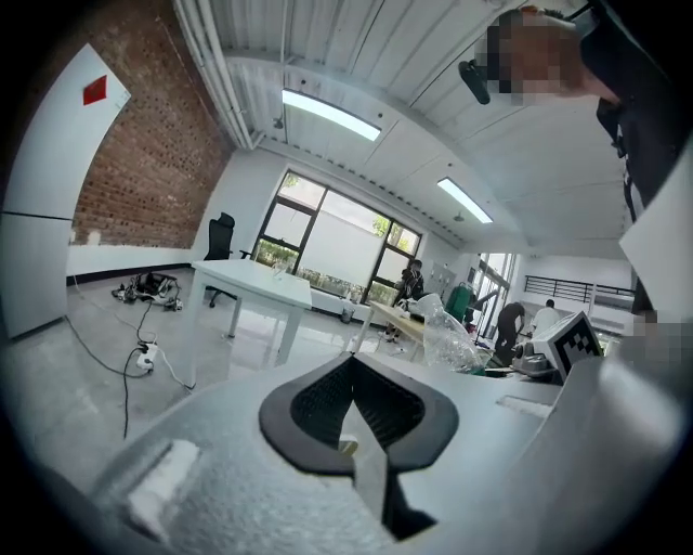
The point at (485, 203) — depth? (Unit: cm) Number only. 213.0
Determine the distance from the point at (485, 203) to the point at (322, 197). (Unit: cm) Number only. 304.3
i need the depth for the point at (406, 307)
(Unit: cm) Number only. 151.5
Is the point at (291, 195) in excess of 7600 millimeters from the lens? No.
